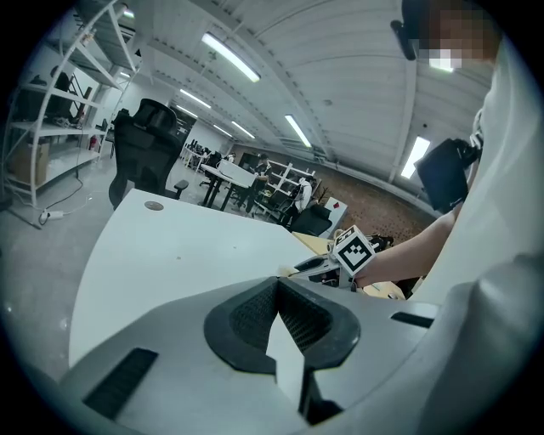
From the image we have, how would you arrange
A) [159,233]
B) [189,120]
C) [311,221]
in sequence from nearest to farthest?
[159,233] → [311,221] → [189,120]

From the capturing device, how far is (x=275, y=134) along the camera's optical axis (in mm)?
4244

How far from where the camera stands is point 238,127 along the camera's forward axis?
4.535m

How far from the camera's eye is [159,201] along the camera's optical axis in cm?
32.7

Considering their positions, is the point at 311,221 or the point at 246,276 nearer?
the point at 246,276

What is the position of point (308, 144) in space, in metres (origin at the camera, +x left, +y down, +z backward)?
(-0.907, -1.965, -3.176)

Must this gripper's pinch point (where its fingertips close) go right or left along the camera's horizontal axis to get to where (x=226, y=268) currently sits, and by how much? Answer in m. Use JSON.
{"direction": "left", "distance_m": 0.116}

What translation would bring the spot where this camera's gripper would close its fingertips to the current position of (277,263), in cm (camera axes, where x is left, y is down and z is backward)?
(-0.1, 10.1, -28.7)

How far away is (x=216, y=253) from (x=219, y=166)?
242.2 centimetres

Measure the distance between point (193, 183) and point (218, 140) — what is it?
113.98 inches

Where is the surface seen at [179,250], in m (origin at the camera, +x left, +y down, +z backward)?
(0.200, 0.072, -0.229)

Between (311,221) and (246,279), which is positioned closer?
(246,279)

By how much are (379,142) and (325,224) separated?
223.7cm

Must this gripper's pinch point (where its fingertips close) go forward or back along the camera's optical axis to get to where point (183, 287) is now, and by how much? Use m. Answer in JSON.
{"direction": "forward", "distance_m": 0.055}

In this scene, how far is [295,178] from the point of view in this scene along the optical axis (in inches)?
169.66

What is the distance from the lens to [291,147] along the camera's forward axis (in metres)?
4.454

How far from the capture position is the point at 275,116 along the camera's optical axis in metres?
3.292

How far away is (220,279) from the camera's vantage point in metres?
0.228

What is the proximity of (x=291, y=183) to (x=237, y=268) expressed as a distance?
4.257 metres

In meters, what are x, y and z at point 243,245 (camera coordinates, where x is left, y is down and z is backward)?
(0.099, 0.095, -0.392)

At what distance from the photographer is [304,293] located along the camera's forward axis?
0.078 m

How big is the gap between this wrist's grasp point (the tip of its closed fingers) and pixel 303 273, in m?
0.187

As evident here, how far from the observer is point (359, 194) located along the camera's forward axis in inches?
133.99

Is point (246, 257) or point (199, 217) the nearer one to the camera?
point (246, 257)

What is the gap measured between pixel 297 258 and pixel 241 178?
7.095 ft

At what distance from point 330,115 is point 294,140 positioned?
6.925 feet

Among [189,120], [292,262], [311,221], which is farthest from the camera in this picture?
[189,120]
